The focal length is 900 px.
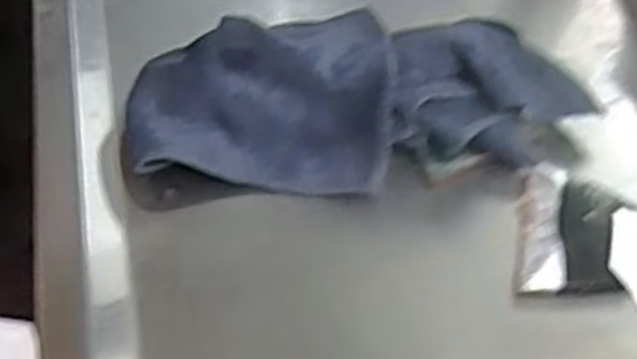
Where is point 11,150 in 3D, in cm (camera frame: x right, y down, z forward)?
(-38.7, -3.7, 112.3)

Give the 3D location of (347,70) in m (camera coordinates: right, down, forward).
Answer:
(0.016, -0.060, 0.491)

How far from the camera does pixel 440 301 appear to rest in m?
0.44

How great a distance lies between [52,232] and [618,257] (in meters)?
0.38

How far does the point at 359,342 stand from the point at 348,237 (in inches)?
2.59

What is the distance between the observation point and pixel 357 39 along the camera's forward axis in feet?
1.67

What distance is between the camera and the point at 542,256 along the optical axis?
0.45 meters

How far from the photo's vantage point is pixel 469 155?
1.639 ft

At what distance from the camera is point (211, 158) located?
1.603 feet

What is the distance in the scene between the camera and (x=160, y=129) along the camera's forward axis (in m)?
0.49

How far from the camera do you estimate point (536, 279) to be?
1.454 feet

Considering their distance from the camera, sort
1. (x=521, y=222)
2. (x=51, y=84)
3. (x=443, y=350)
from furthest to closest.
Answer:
(x=51, y=84), (x=521, y=222), (x=443, y=350)

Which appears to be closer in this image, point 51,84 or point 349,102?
point 349,102

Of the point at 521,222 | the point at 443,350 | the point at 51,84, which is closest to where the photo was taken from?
the point at 443,350

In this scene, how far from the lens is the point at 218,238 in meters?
0.47

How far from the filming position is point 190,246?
472 millimetres

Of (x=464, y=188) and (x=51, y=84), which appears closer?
(x=464, y=188)

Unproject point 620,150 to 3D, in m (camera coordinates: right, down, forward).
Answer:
(0.173, -0.017, 0.520)

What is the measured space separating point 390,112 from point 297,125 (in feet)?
0.17

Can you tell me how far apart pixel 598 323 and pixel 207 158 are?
0.22 metres

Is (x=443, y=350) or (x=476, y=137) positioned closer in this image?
(x=443, y=350)

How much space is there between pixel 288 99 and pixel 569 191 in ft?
0.52

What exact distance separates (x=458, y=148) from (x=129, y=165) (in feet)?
0.59
